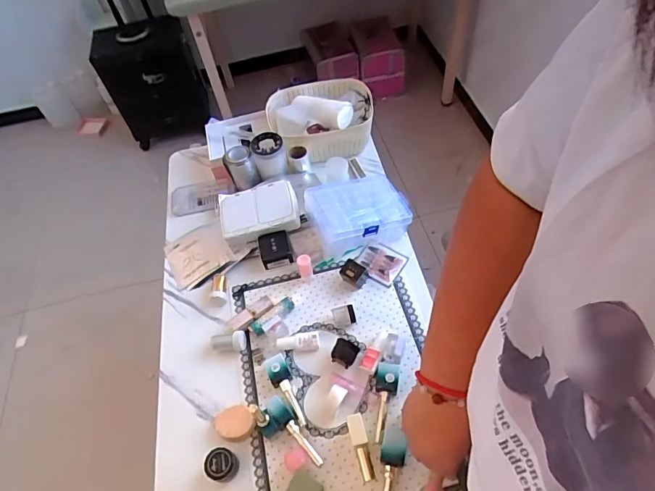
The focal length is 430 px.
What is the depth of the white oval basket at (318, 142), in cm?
90.3
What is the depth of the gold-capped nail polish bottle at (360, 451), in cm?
57.4
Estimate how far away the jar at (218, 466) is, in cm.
57.9
